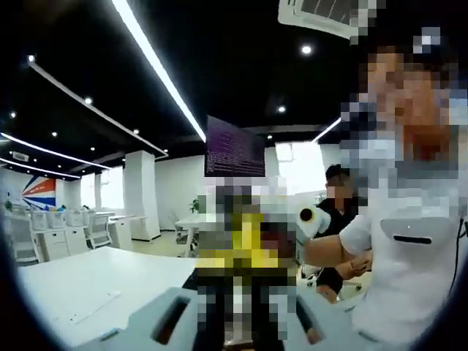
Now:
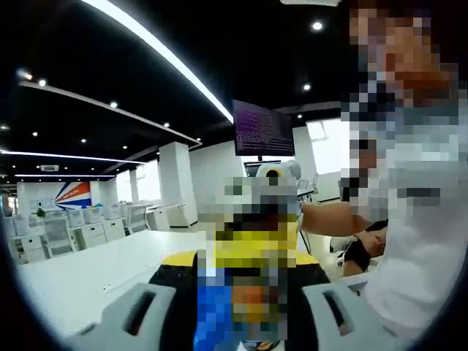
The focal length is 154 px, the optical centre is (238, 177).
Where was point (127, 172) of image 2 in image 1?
[92, 175]
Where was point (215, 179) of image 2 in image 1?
[178, 193]
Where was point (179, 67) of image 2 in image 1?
[159, 72]
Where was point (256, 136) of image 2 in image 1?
[228, 157]
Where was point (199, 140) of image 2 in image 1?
[166, 151]
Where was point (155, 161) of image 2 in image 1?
[120, 167]
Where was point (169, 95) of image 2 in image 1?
[143, 100]
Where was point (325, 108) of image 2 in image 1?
[296, 131]
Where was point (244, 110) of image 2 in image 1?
[218, 128]
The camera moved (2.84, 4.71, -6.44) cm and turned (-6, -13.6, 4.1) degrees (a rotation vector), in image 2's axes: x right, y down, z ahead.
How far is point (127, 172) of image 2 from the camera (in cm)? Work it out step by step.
Same point in image 1: (92, 175)
Lens distortion: too large to triangulate
Depth: about 541.0 cm
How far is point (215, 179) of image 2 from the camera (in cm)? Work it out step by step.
Same point in image 1: (178, 193)
Lens distortion: small
Corrected for the turn = (178, 193) rotated by (6, 13.6, -4.1) degrees = (218, 179)
Disparity in x = 218 - 215 = 3 px, too small to triangulate
Depth: about 516.8 cm
